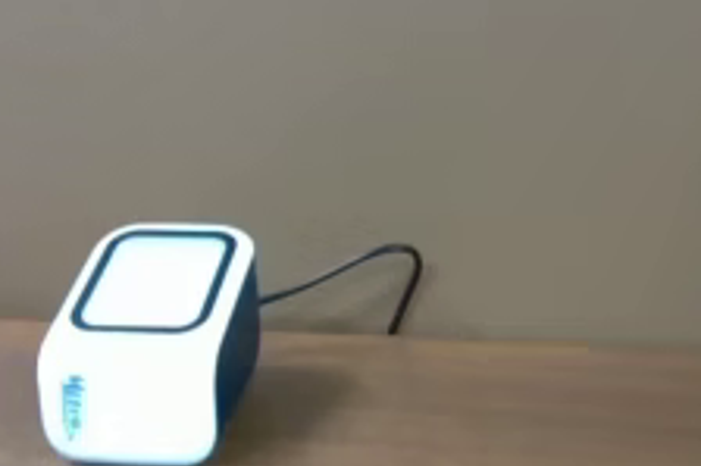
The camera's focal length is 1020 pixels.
Q1. If a grasp were aimed at the exact centre of this view, on which side of the white barcode scanner would the gripper close, left or right?
A1. Right.

Q2. Which way should the wrist camera pan, right or left, to bring the white barcode scanner to the middle of the image?
A2. Left.

